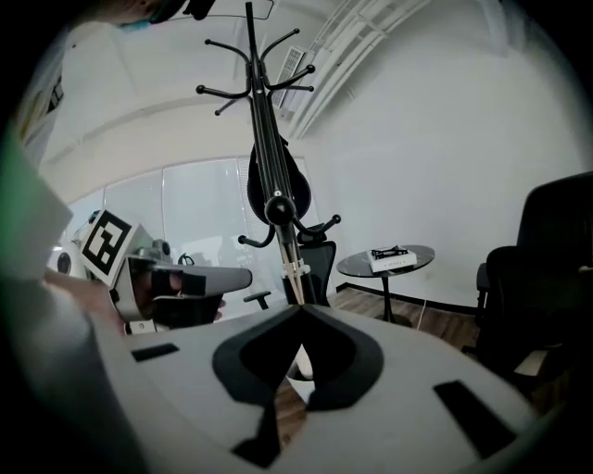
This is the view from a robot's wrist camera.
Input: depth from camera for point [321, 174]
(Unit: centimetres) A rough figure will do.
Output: Around 231 centimetres.
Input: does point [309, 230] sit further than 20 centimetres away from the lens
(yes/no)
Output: Yes.
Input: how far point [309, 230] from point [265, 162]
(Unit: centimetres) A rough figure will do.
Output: Around 14 centimetres.
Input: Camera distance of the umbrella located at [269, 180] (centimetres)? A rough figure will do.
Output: Around 22 centimetres.
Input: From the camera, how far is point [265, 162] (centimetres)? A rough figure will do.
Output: Around 22 centimetres.
